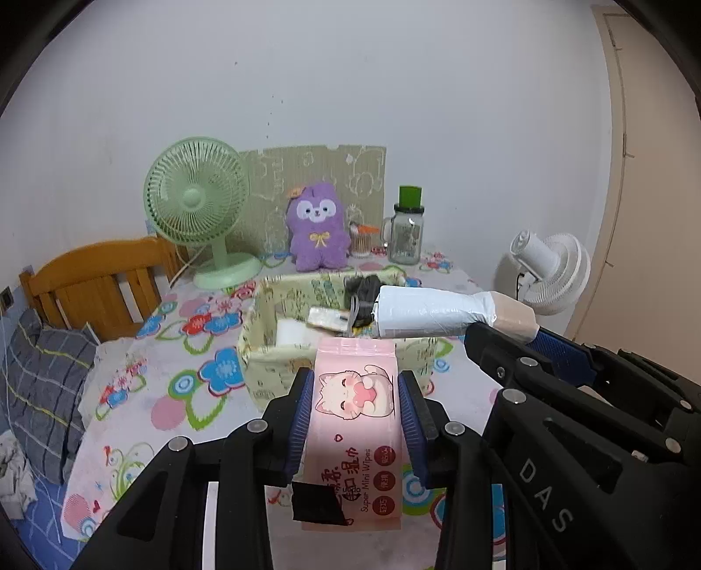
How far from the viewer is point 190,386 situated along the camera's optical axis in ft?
1.004

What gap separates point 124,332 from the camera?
693 mm

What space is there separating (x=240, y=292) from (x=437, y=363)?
40.2cm

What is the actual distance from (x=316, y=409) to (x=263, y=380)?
156 mm

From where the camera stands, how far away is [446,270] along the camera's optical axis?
24.27 inches

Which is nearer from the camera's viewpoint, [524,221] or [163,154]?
[163,154]

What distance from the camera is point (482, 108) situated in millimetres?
563

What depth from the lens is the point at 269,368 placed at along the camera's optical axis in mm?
236

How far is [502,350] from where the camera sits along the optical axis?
98mm

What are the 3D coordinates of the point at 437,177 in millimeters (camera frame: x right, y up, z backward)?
(238, 361, -671)

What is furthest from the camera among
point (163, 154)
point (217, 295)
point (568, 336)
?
point (568, 336)

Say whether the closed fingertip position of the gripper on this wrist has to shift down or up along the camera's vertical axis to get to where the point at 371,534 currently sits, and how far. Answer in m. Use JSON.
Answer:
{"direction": "down", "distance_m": 0.161}

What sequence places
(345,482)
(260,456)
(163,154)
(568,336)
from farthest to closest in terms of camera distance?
(568,336)
(163,154)
(345,482)
(260,456)

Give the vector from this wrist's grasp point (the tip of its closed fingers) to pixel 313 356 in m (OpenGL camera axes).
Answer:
(-0.035, -0.010, -0.105)

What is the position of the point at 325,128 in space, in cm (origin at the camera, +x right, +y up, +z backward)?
(-6.8, 43.9, -56.0)

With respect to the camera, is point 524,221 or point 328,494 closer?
point 328,494

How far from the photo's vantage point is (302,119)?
0.537 meters

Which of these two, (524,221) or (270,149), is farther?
(524,221)

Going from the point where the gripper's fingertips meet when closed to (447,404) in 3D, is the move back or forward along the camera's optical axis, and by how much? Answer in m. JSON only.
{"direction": "forward", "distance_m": 0.164}

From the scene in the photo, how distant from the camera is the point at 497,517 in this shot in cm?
16.8

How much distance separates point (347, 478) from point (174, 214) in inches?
19.84

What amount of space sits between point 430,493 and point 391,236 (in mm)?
539

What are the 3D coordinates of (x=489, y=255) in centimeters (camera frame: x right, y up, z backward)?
(46.4, 17.4, -82.9)

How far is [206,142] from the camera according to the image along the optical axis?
1.168 ft

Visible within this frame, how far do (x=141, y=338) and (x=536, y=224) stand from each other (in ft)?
3.939

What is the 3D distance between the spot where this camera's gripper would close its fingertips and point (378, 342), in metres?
0.022

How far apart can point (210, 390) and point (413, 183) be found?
2.214 feet
